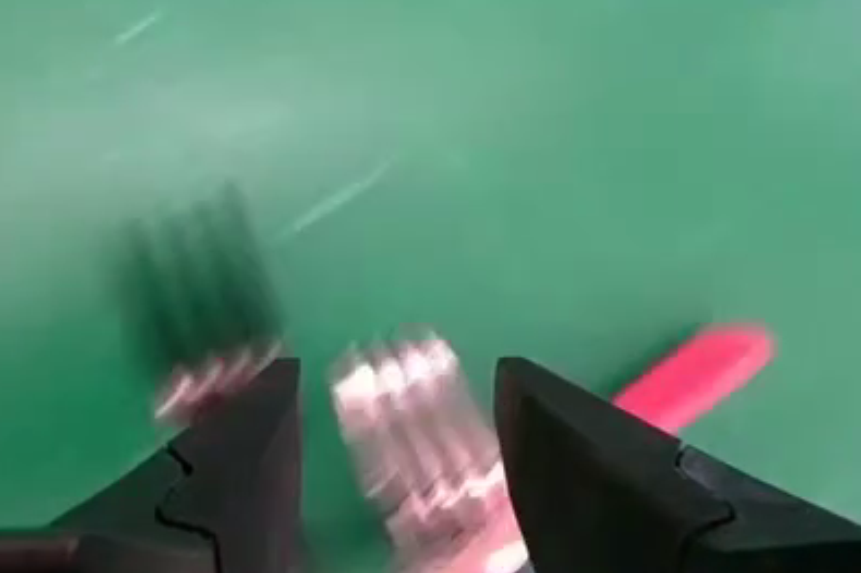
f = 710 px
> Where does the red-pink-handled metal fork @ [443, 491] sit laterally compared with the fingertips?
1.2 centimetres right
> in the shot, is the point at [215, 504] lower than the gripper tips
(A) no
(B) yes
(B) yes
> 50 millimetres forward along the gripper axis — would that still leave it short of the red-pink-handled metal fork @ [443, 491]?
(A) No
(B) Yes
(A) No
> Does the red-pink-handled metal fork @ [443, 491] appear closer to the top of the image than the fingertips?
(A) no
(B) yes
(A) no
